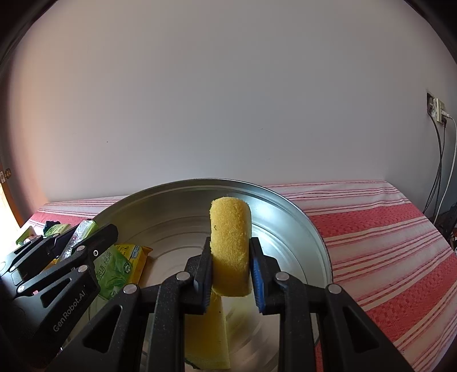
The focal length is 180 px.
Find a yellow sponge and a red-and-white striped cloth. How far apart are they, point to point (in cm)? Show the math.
Yellow sponge: pixel (229, 213), depth ≈ 11.2 cm
Red-and-white striped cloth: pixel (375, 235), depth ≈ 18.8 cm
Offset across the image ≈ 22.3 cm
Depth offset = 18.8 − 11.2 = 7.6 cm
Total distance = √(offset across the image² + depth offset²) = √(22.3² + 7.6²) = 23.6 cm
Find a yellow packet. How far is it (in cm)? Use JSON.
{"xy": [135, 253], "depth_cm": 18.9}
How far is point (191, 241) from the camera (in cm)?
22.7
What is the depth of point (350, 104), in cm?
25.2
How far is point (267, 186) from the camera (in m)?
0.34
